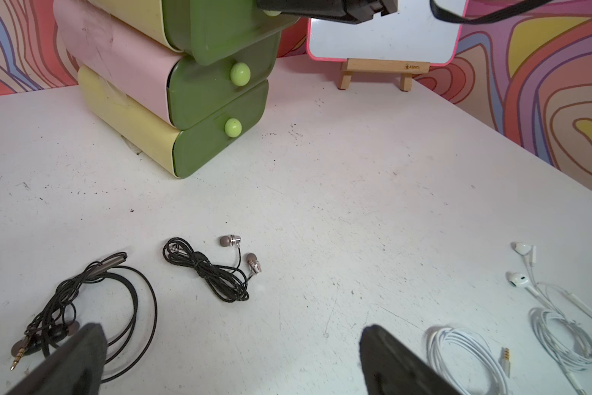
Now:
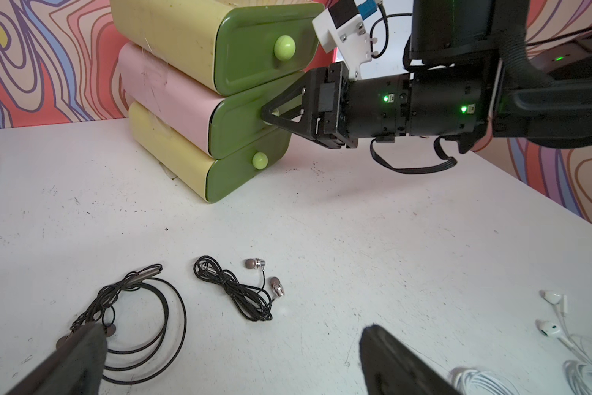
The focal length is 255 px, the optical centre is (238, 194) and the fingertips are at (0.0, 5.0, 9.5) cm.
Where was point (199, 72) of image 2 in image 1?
[147, 24]
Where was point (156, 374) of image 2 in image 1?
[128, 368]
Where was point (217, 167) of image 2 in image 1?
[184, 138]
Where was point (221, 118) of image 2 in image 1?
[180, 82]
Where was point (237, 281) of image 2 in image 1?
[210, 263]
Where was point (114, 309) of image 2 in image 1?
[75, 306]
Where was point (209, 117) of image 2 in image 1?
[165, 81]
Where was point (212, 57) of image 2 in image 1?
[158, 3]
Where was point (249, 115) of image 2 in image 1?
[216, 76]
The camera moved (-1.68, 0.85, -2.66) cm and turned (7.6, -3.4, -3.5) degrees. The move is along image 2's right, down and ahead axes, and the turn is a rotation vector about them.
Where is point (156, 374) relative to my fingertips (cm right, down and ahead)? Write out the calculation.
Match in image 1: (128, 368)
Lens distortion: small
Without the rotation = (128, 368) rotated by (-7.6, 3.4, 3.5) degrees = (123, 410)
Parallax in y = 410 - 374 = 36 px
Pixels from centre = 410 - 194 = 216 px
Depth = (focal length * move down - pixels from centre * move ahead) / parallax = (255 * 0.85 - 216 * (-2.66)) / 36 = (216.75 - (-574.56)) / 36 = 791.31 / 36 = 22.0 cm
Right of the camera: about -7.1 cm
Down from the camera: about 14.5 cm
From the fingertips = (right, down, depth) - fingertips = (-7.1, 14.5, 22.0) - (0.0, 5.0, 9.5) = (-7.1, 9.5, 12.5) cm
Is that point where the fingertips would close? no
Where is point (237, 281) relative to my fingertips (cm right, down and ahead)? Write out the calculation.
Match in image 1: (210, 263)
Lens distortion: small
Without the rotation = (210, 263) rotated by (-7.6, 3.4, 3.5) degrees = (219, 299)
Parallax in x = 219 - 237 = -18 px
Pixels from centre = 219 - 238 = -19 px
Depth = (focal length * move right - pixels from centre * move ahead) / parallax = (255 * (-1.68) - (-19) * (-2.66)) / (-18) = (-428.4 - 50.54) / (-18) = -478.94 / (-18) = 26.6 cm
Right of the camera: about -0.1 cm
Down from the camera: about 8.5 cm
From the fingertips = (right, down, depth) - fingertips = (-0.1, 8.5, 26.6) - (0.0, 5.0, 9.5) = (-0.1, 3.5, 17.1) cm
Is that point where the fingertips would close? no
